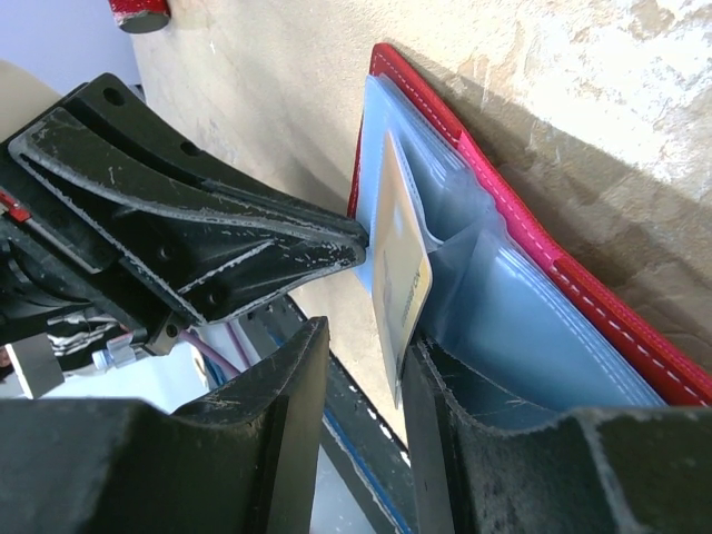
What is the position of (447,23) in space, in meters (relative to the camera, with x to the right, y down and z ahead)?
(0.023, -0.070, 0.122)

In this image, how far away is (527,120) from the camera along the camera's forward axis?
0.11 m

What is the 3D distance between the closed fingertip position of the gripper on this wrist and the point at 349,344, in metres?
0.11

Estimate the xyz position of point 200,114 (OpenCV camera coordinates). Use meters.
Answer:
(-0.134, -0.131, 0.355)

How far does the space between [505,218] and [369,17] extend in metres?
0.09

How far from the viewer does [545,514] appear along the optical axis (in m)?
0.04

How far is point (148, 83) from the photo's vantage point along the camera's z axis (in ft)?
1.61

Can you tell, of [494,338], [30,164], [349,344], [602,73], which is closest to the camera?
[602,73]

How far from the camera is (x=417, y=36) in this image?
13.3cm

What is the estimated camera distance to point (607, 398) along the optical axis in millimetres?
92

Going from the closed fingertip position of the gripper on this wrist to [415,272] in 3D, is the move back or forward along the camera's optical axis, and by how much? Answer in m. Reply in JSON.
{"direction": "back", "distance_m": 0.033}

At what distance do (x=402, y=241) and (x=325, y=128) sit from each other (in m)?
0.10

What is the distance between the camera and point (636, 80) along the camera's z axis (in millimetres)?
87

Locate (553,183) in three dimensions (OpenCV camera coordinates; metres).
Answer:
(0.048, -0.023, 0.111)

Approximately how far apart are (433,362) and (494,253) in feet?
0.10

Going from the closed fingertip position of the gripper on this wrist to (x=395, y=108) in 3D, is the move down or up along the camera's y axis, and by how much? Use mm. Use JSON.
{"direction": "up", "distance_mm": 68}

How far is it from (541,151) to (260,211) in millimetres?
102

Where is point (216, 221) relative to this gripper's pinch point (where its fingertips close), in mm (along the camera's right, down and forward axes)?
(-54, -37, 13)

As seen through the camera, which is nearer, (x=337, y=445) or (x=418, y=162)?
(x=418, y=162)

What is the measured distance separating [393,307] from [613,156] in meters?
0.07

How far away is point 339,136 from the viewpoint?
189 mm

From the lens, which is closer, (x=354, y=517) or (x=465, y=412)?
(x=465, y=412)

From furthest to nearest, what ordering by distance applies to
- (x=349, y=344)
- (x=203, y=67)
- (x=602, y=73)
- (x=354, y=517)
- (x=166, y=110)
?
(x=166, y=110), (x=354, y=517), (x=203, y=67), (x=349, y=344), (x=602, y=73)

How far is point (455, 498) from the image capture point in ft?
0.21

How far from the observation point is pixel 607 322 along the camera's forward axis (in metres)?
0.09

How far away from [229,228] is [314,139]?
66 millimetres

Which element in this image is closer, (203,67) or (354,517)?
(203,67)
